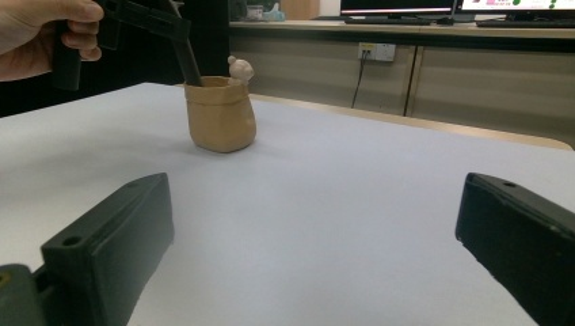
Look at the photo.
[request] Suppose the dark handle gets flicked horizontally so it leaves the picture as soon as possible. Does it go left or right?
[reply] left
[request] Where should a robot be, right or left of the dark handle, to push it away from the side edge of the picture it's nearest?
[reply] left
